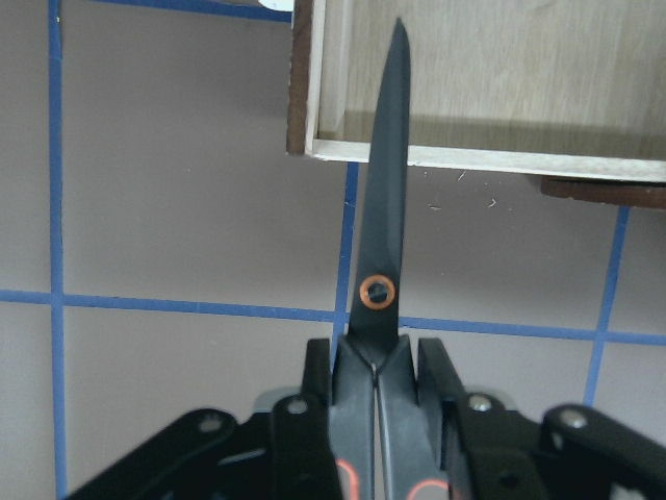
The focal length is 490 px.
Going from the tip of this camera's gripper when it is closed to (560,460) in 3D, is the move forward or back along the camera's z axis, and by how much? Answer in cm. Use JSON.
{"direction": "back", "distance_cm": 5.9}

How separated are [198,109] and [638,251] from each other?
39.5 centimetres

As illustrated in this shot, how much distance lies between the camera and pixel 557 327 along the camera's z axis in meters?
0.436

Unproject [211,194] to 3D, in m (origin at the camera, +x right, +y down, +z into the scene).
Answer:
(-0.107, -0.045, 0.400)

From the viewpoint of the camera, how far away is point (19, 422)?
16.79 inches

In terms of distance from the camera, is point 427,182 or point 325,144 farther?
point 427,182

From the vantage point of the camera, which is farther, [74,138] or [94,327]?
[94,327]

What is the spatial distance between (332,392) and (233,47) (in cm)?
31.9

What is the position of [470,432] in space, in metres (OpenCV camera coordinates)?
(0.027, 0.038, 0.101)

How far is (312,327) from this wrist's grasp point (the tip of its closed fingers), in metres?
0.270

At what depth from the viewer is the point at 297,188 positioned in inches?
15.86

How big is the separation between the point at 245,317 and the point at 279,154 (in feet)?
0.464

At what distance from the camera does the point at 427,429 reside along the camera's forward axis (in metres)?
0.145

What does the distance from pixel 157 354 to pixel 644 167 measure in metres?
0.382

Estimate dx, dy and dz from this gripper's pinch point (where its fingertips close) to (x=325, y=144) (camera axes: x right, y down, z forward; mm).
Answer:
(-20, -93, 95)

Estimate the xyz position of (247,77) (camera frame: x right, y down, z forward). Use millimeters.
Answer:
(-75, -136, 386)

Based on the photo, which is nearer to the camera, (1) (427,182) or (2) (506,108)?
(2) (506,108)

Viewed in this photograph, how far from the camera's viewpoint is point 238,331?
1.383 feet

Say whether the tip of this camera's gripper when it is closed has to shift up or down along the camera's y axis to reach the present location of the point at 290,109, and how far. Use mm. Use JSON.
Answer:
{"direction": "up", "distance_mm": 107}

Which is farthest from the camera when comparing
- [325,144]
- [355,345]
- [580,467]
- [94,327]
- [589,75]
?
[94,327]

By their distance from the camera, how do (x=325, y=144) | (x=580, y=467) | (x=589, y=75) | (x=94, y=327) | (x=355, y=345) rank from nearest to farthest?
(x=580, y=467) → (x=355, y=345) → (x=325, y=144) → (x=589, y=75) → (x=94, y=327)

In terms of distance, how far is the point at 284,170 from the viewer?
0.400 metres

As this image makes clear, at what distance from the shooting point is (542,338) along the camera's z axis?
43.8cm

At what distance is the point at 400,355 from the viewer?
14.9cm

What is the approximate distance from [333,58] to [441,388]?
210mm

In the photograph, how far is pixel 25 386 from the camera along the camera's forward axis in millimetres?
421

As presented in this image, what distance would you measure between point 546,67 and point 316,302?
0.818 feet
